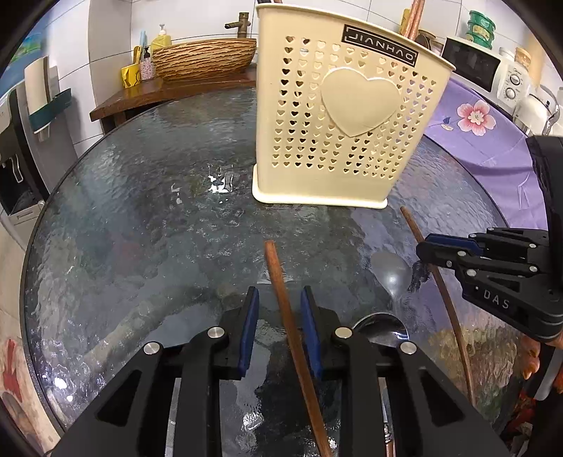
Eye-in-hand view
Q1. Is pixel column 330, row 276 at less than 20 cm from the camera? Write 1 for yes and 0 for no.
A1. 1

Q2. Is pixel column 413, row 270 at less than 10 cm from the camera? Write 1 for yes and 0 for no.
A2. 0

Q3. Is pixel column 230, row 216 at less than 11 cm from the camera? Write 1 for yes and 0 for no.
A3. 0

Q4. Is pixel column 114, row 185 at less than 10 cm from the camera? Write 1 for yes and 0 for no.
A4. 0

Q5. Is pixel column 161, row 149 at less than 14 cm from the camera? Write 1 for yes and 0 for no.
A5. 0

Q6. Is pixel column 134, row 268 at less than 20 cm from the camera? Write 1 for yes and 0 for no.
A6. 1

